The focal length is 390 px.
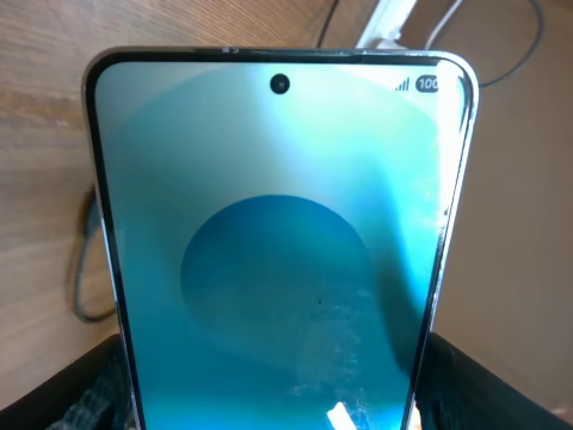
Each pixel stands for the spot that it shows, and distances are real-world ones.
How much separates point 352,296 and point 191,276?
0.113 ft

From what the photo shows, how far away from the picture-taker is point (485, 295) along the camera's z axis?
2.730 feet

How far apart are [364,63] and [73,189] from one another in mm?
196

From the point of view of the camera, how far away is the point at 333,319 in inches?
3.35

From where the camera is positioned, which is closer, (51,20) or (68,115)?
(51,20)

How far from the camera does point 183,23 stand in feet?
0.674

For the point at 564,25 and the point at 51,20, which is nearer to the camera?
the point at 51,20

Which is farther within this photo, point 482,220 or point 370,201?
point 482,220

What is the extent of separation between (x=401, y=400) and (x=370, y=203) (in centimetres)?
5.1

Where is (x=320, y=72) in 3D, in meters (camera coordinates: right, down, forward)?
(0.006, -0.025, 0.068)

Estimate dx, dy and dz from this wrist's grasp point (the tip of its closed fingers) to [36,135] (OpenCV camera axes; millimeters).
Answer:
(-111, -71, 78)

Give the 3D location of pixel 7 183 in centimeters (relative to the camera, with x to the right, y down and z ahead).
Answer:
(-13.0, -1.5, 17.5)

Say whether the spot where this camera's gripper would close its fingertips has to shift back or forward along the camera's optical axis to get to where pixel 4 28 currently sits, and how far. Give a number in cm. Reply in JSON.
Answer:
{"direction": "forward", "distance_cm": 4.2}

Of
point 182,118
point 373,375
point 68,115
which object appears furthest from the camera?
point 68,115

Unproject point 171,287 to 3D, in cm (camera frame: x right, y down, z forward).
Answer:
(-2.4, 1.5, 8.1)

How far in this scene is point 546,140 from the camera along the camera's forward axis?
74.3 cm

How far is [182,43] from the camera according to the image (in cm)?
21.5

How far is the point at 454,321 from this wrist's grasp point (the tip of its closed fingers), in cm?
88.1

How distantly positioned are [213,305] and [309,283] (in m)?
0.021

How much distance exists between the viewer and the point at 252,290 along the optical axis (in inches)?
3.22

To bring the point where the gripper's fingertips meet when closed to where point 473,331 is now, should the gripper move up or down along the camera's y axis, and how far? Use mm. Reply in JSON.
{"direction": "down", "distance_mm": 221}

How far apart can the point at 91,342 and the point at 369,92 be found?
14.18 inches

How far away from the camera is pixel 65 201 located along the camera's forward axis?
0.212m

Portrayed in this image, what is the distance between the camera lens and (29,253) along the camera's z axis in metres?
0.213

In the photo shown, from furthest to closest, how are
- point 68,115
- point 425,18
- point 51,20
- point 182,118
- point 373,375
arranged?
point 425,18
point 68,115
point 51,20
point 373,375
point 182,118

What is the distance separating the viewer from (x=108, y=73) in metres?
0.066

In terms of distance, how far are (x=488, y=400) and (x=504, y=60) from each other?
0.847 m
